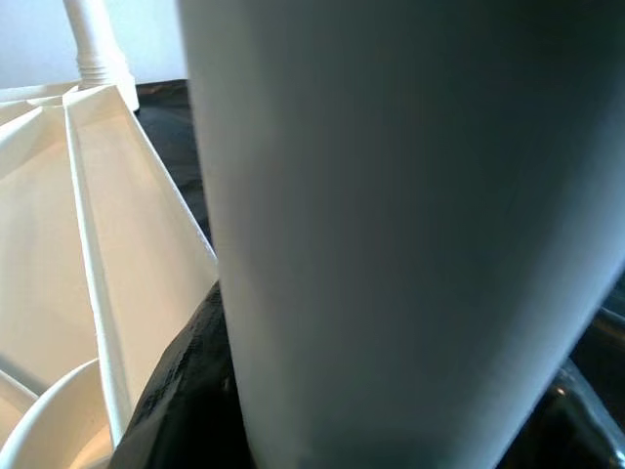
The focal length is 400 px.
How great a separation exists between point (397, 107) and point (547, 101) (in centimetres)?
1.6

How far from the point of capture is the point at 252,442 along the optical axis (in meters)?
0.064

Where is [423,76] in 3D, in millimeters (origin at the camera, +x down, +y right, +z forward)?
(-17, 12, 43)

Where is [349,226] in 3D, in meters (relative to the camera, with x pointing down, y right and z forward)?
(0.000, 0.005, 0.050)

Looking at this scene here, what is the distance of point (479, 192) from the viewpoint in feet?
0.152

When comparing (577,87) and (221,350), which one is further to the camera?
(221,350)

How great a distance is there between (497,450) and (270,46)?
2.73 inches

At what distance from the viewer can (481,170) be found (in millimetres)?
45

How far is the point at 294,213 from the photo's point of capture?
0.169ft

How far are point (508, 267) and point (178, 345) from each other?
0.170 feet

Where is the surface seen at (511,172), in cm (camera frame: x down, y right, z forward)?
(-0.7, 2.3, 4.5)

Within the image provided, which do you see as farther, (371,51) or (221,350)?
(221,350)

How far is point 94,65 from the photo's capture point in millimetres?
469

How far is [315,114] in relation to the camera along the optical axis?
1.81 inches

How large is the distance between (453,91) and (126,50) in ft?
2.014

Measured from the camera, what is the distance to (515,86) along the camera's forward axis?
0.042 meters

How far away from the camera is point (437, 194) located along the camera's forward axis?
4.7 centimetres

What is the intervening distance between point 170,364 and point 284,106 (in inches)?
1.72

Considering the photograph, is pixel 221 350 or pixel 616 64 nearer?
pixel 616 64

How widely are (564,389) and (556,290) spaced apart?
19mm

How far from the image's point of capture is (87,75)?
0.461 metres
